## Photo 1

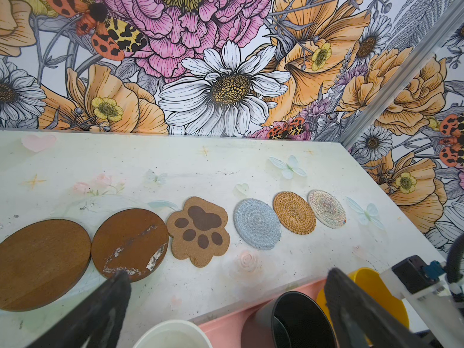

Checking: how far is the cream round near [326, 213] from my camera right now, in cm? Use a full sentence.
The camera sees the cream round near [326, 213] at a depth of 51.1 centimeters.
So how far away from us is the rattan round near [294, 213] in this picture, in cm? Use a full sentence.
Relative to the camera, the rattan round near [294, 213] sits at a depth of 47.5 centimeters.
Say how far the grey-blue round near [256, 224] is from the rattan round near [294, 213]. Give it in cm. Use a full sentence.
A straight line from the grey-blue round near [256, 224] to the rattan round near [294, 213] would be 11.1 centimeters long.
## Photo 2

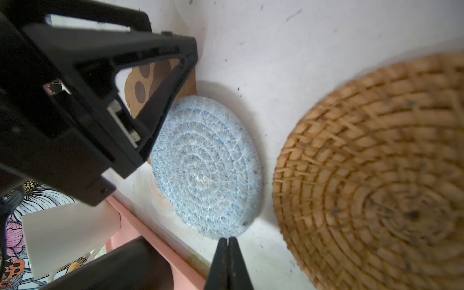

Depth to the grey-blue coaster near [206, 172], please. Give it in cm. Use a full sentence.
The z-distance from the camera to the grey-blue coaster near [206, 172] is 12.0 centimeters.
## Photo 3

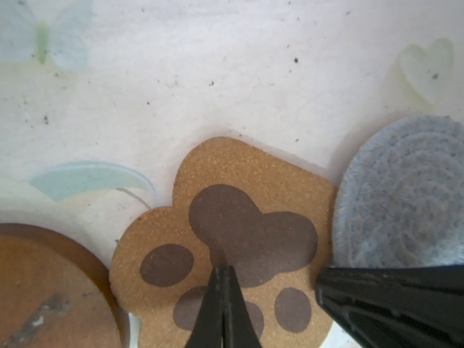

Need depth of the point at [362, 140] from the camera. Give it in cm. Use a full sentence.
By my estimate, the point at [362, 140] is 11.0 centimeters from the camera.
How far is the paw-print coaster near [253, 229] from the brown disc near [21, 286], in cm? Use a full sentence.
The paw-print coaster near [253, 229] and the brown disc near [21, 286] sit about 10.4 centimeters from each other.
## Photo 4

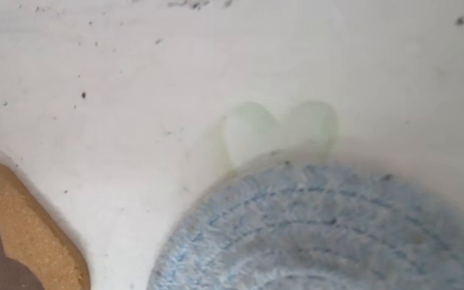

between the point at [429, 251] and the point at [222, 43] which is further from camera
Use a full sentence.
Of the point at [429, 251] and the point at [222, 43], the one with the larger depth is the point at [222, 43].
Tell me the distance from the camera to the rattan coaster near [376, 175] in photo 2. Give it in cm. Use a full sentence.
From the lens, the rattan coaster near [376, 175] in photo 2 is about 6.4 centimeters away.
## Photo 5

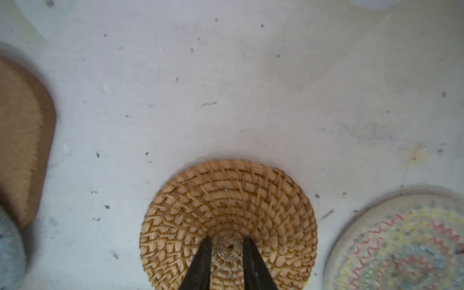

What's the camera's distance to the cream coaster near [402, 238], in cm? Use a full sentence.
The camera is separated from the cream coaster near [402, 238] by 9.9 centimeters.
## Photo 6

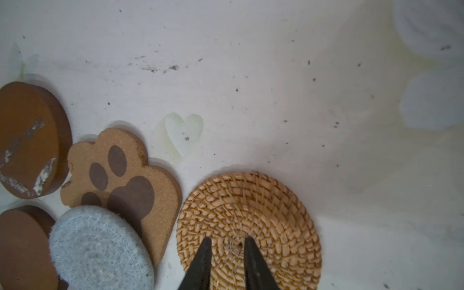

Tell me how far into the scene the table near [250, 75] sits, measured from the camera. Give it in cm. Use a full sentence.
The table near [250, 75] appears at a camera distance of 11.5 centimeters.
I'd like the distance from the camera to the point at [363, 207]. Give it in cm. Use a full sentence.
The camera's distance to the point at [363, 207] comes out to 10.3 centimeters.
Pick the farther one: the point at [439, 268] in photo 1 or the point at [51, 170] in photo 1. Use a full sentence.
Of the point at [439, 268] in photo 1 and the point at [51, 170] in photo 1, the more distant from the viewpoint is the point at [51, 170] in photo 1.
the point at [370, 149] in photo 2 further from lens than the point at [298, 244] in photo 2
No.
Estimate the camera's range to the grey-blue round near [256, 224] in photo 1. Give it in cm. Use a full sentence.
Along the camera's viewing axis, the grey-blue round near [256, 224] in photo 1 is 41.8 centimeters out.
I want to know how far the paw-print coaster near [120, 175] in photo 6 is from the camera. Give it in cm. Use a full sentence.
Looking through the camera, the paw-print coaster near [120, 175] in photo 6 is about 14.1 centimeters away.
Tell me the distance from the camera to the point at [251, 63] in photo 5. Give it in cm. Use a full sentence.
The camera sees the point at [251, 63] in photo 5 at a depth of 8.0 centimeters.
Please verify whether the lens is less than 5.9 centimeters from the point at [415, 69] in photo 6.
No.
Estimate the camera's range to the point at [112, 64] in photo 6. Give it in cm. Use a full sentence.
The estimated depth of the point at [112, 64] in photo 6 from the camera is 14.3 centimeters.
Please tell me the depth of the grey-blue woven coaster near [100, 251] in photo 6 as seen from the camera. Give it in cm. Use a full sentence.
The distance from the camera to the grey-blue woven coaster near [100, 251] in photo 6 is 14.2 centimeters.
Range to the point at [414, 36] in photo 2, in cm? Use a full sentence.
The point at [414, 36] in photo 2 lies at roughly 5.6 centimeters from the camera.
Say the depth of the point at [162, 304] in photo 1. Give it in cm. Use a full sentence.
The estimated depth of the point at [162, 304] in photo 1 from the camera is 28.7 centimeters.
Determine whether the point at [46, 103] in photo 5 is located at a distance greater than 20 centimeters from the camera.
No.
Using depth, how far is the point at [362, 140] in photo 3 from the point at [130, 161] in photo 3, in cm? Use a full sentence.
A string stretched from the point at [362, 140] in photo 3 to the point at [130, 161] in photo 3 would measure 12.3 centimeters.
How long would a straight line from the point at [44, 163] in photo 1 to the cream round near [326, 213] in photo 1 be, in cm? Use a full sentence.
In the real scene, the point at [44, 163] in photo 1 and the cream round near [326, 213] in photo 1 are separated by 60.7 centimeters, point to point.
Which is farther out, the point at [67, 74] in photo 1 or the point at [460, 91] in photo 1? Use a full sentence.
Between the point at [67, 74] in photo 1 and the point at [460, 91] in photo 1, the object deeper in the scene is the point at [460, 91] in photo 1.
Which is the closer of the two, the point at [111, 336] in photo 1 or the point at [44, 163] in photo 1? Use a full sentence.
Of the two, the point at [111, 336] in photo 1 and the point at [44, 163] in photo 1, the one nearest the camera is the point at [111, 336] in photo 1.
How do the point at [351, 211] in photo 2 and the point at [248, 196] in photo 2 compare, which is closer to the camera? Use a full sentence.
When the point at [351, 211] in photo 2 and the point at [248, 196] in photo 2 are compared by distance to the camera, the closer is the point at [351, 211] in photo 2.
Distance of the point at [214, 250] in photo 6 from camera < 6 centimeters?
No.
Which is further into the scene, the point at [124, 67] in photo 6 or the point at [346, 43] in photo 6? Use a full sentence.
Of the point at [124, 67] in photo 6 and the point at [346, 43] in photo 6, the one sitting further away is the point at [124, 67] in photo 6.
